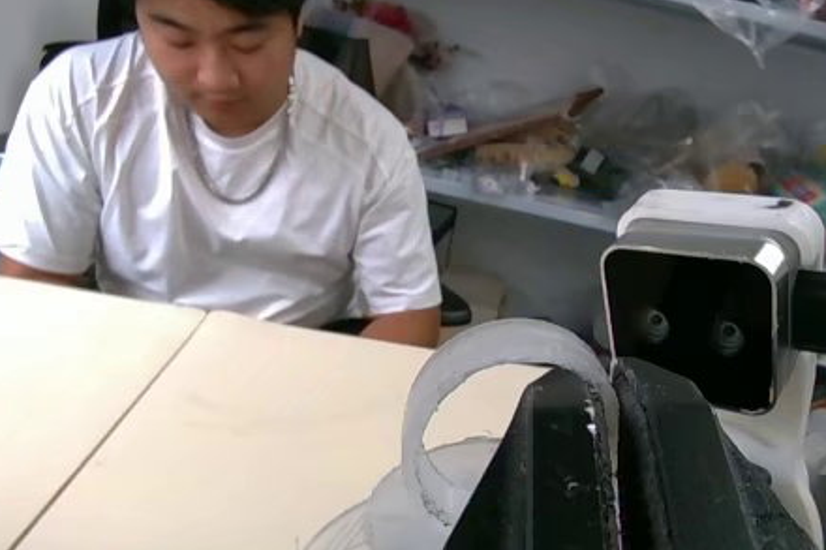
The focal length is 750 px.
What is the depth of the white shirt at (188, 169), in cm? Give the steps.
True size ≈ 50.2 cm
Endpoints: (10, 140), (425, 209)
Size in the image = √((425 − 10)² + (209 − 140)²) = 421 px
Depth = focal length × true size / size in the image = 750 × 50.2 / 421 = 89.4 cm
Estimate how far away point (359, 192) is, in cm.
94.9
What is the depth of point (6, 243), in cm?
88.7
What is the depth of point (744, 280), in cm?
15.4
